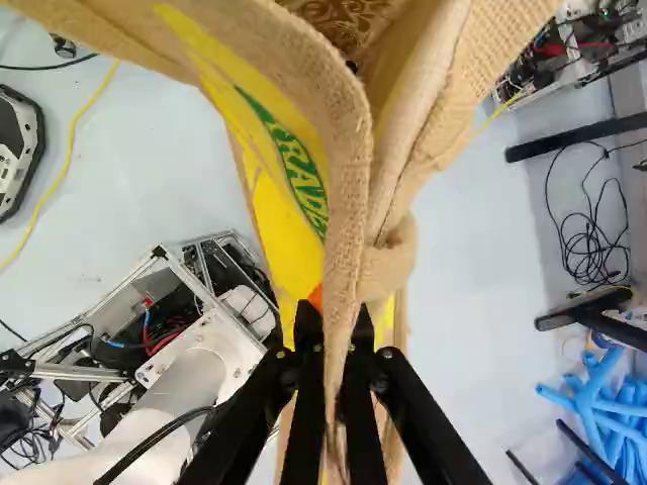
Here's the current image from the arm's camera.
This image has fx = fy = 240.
Query: Let me know the depth of the surface at (526, 272). Report lengths in feet.
Result: about 4.0 feet
Query: Range to the surface at (606, 267)? Report lengths in feet.
Result: about 4.1 feet
Query: does the surface at (261, 418) sit closer to the lens than the surface at (603, 312) does
Yes or no?
Result: yes
Query: How much distance separates the camera from the surface at (482, 377)? Report lengths in feet.
Result: about 4.3 feet
